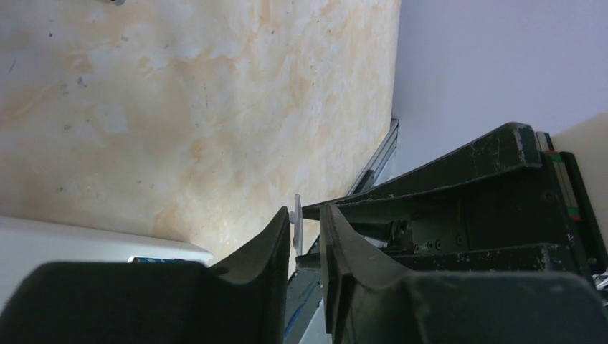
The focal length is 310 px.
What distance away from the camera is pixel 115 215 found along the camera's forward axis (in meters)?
0.152

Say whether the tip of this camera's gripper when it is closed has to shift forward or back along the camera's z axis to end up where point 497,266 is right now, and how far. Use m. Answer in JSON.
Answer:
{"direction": "back", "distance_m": 0.027}

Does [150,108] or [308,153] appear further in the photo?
[308,153]

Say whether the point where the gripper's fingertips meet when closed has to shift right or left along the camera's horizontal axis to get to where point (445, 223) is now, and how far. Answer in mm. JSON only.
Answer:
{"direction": "right", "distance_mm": 76}

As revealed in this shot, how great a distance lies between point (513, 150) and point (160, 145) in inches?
6.69

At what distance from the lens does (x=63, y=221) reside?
131 millimetres

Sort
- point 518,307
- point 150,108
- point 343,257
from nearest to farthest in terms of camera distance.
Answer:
point 518,307, point 343,257, point 150,108

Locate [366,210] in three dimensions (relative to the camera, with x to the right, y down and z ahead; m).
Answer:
(0.033, 0.022, 0.175)

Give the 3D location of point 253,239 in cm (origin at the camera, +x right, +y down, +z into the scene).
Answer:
(-1.9, 2.2, 10.4)

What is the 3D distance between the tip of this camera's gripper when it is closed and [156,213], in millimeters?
90

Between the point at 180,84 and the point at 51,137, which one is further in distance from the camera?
the point at 180,84

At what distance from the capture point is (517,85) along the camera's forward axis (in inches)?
23.20

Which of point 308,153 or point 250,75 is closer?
point 250,75

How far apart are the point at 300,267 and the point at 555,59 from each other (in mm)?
629

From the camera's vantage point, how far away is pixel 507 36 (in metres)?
0.558

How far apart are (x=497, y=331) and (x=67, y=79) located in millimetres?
156

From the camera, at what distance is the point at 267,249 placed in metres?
0.094

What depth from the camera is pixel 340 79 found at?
0.377 meters

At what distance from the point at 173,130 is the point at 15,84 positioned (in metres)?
0.071

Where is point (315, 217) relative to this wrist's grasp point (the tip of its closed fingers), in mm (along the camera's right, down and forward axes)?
(4, 7, 33)

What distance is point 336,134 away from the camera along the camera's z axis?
0.401 m

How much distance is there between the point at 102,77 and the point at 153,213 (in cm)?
7.5

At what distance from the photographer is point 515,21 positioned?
0.542 metres

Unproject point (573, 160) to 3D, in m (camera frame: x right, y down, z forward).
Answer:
(0.110, -0.005, 0.127)

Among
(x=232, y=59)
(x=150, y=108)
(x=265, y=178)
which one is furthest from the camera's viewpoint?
(x=265, y=178)

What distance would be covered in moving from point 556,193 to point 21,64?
20.5 cm

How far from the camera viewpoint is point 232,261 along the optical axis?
84 millimetres
